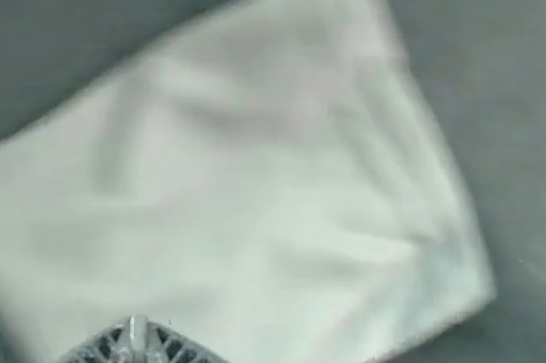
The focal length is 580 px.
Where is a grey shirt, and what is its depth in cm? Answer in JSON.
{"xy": [210, 211], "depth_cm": 27.2}
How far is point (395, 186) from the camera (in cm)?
26.9
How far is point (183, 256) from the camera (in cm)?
26.9
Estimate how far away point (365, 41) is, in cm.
28.4
